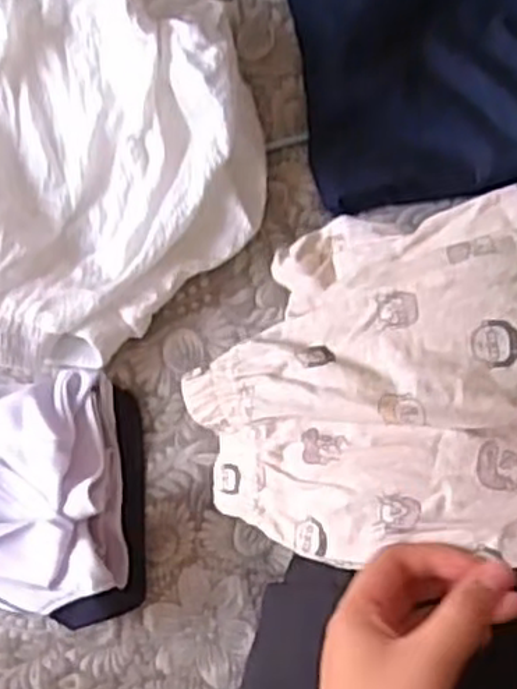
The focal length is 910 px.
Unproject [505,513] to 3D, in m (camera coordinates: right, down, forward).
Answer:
(0.115, 0.079, 0.415)

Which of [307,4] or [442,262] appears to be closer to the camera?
[442,262]

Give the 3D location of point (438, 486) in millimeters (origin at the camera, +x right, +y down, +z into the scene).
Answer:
(86, 68, 427)

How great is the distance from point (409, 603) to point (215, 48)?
13.87 inches

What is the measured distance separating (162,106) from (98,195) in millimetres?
69

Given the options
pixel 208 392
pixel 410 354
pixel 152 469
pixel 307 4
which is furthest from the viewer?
pixel 307 4

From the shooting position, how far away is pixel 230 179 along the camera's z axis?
1.996 ft

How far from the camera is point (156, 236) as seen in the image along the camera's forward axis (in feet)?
1.930

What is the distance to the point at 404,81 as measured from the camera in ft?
2.083

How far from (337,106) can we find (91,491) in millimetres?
302

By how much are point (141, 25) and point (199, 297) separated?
0.537 feet

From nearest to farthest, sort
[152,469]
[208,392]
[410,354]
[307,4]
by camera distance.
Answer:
[410,354] → [208,392] → [152,469] → [307,4]

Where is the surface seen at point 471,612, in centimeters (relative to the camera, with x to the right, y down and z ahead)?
(8.9, 11.1, 36.4)

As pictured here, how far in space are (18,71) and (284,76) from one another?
0.579 feet

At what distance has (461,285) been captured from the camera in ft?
1.473

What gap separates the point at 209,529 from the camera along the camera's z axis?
580mm

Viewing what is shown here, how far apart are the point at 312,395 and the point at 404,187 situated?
21.3 cm

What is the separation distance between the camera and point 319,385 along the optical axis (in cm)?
45.7

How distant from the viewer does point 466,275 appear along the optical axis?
449mm

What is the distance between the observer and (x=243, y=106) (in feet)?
2.025

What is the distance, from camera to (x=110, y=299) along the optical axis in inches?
22.87

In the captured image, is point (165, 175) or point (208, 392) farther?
point (165, 175)

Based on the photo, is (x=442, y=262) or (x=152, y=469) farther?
(x=152, y=469)
